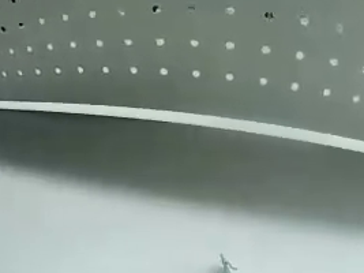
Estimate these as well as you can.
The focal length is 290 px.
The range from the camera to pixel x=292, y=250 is 160 millimeters.
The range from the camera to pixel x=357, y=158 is 214 millimeters.
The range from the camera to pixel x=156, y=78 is 232 millimeters.
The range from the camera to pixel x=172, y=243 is 168 millimeters.
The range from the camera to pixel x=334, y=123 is 214 millimeters.
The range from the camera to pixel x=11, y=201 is 197 millimeters.
